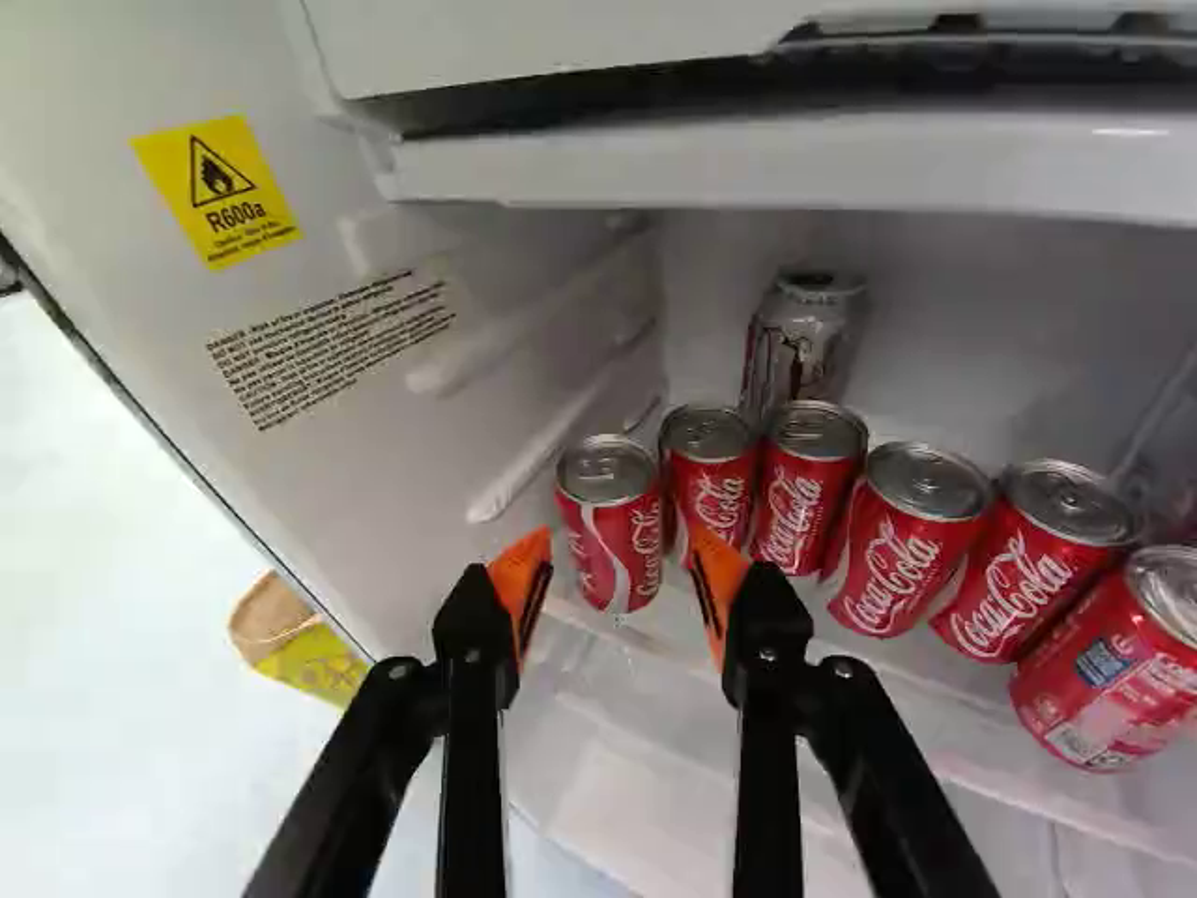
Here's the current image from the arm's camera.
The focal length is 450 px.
Prompt: Before I pick it up, is the yellow warning label seen at (x=210, y=173) wider than 4 cm?
[1] No [2] Yes
Response: 1

Prompt: Can u tell how long the small red can seen at (x=908, y=528) is
[1] 7 cm [2] 11 cm
Response: 2

Prompt: What's the straight distance from the yellow warning label seen at (x=210, y=173) over to the silver metal lid seen at (x=932, y=485)?
[1] 18 cm [2] 29 cm
Response: 2

